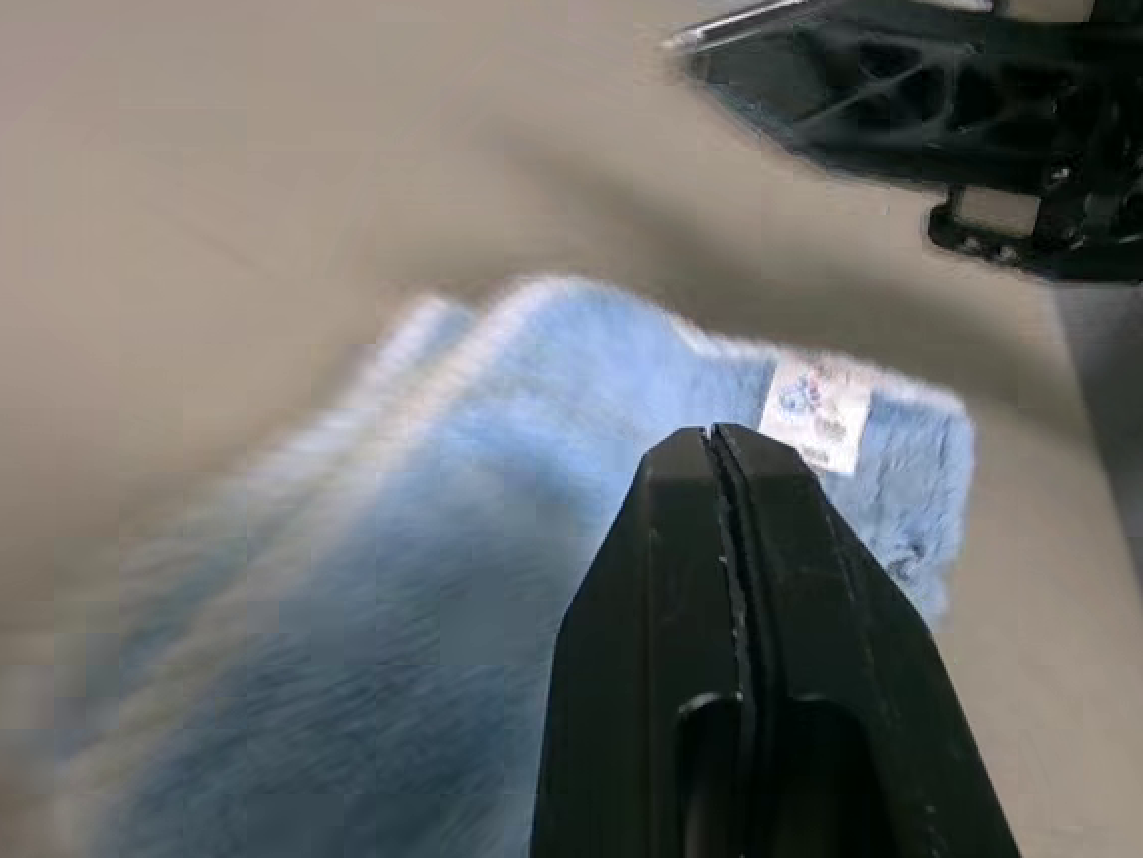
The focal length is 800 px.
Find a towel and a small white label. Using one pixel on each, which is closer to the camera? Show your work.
Towel: at (314, 678), depth ~ 13.1 cm
Small white label: at (818, 400), depth ~ 20.9 cm
Depths: 13.1 < 20.9
Closer: towel
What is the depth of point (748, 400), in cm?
20.4
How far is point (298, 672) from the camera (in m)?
0.131
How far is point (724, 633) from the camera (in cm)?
6.3
